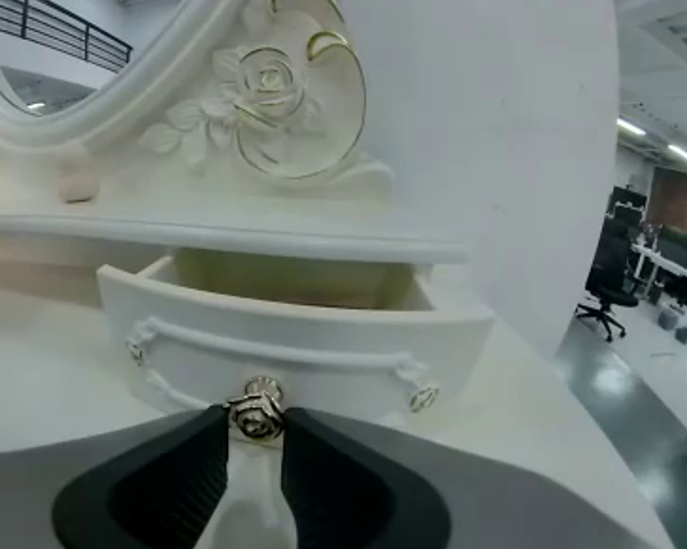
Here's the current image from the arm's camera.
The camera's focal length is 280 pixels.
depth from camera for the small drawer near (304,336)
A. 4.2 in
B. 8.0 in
A. 4.2 in

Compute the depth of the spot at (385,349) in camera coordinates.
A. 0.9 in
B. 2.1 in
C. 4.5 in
C. 4.5 in

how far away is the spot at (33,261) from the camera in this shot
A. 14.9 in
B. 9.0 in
B. 9.0 in

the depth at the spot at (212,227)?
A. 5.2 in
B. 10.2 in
A. 5.2 in

